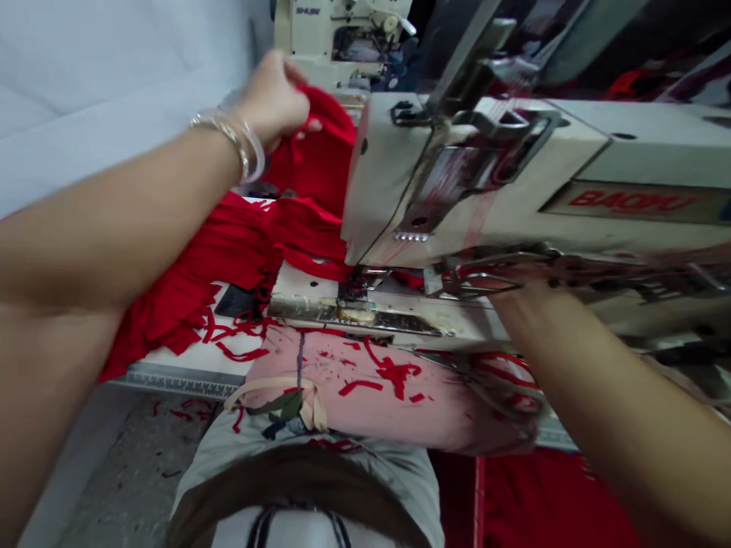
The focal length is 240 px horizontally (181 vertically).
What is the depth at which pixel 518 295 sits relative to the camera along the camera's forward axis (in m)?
0.255

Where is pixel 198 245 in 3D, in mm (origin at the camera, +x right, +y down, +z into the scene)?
(-261, -61, 323)

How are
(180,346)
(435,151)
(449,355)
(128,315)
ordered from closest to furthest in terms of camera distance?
(435,151) → (128,315) → (180,346) → (449,355)

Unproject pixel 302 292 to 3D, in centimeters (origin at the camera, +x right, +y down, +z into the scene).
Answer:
(-7.3, 3.0, 27.2)

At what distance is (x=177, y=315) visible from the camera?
0.252 m

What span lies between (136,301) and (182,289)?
5.7cm

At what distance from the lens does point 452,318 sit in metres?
0.301

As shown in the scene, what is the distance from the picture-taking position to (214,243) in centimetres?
32.8

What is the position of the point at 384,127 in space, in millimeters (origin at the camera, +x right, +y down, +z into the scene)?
(7, -83, 109)

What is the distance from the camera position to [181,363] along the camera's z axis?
0.256 m

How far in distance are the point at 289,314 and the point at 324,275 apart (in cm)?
7.9

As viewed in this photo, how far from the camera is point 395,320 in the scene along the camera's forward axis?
11.06 inches

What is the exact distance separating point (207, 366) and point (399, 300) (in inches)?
10.52

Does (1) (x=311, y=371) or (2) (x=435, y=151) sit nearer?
(2) (x=435, y=151)

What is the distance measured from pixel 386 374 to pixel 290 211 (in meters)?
0.300

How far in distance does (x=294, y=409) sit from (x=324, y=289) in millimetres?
191

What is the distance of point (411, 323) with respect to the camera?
284 millimetres

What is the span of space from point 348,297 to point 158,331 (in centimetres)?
24.7

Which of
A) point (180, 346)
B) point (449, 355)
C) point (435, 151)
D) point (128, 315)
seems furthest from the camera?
point (449, 355)

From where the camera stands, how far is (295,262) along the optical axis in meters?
0.284

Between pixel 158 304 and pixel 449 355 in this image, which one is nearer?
pixel 158 304

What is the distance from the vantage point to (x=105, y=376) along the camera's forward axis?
21.4cm
